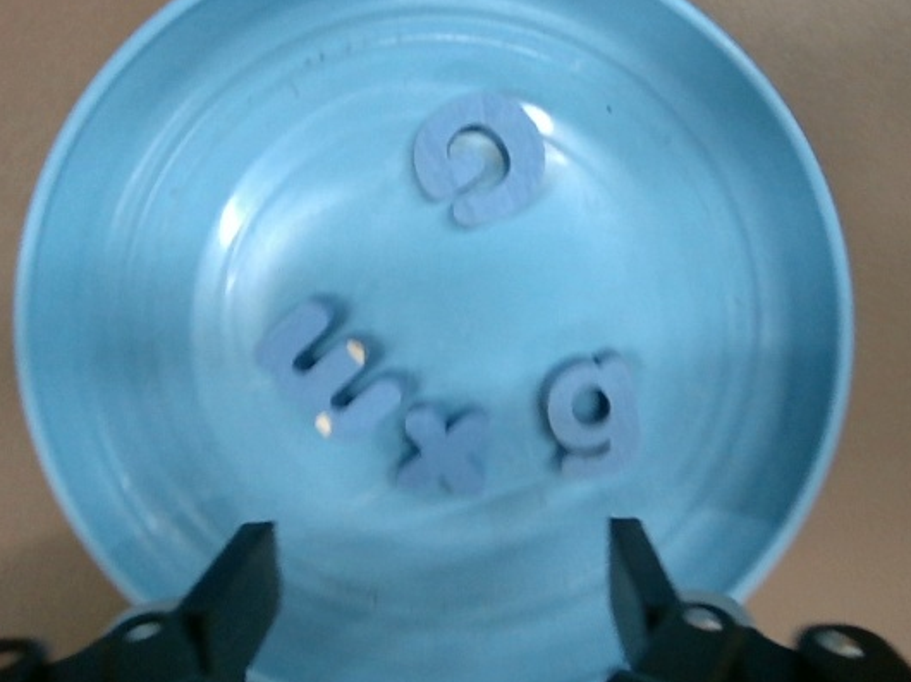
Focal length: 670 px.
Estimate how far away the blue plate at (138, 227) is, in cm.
15.8
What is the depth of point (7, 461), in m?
0.19
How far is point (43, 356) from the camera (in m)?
0.16
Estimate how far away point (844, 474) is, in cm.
19.5
